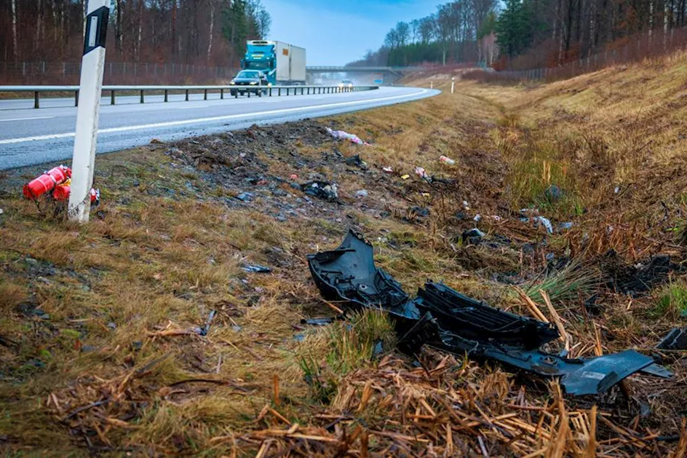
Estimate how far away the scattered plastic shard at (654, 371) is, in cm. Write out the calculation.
Opposite edges: (641, 368), (672, 376)
True size ≈ 18.9 cm
Size in the image = sqrt((672 - 641)^2 + (376 - 368)^2) = 32 px
Focal length ≈ 640 px
Depth = focal length * true size / size in the image = 640 * 18.9 / 32 = 378.0 cm
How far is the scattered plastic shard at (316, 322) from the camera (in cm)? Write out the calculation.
Opposite edges: (300, 322), (335, 320)
True size ≈ 21.2 cm
Size in the image = sqrt((335 - 300)^2 + (322 - 320)^2) = 35 px
Depth = focal length * true size / size in the image = 640 * 21.2 / 35 = 387.7 cm
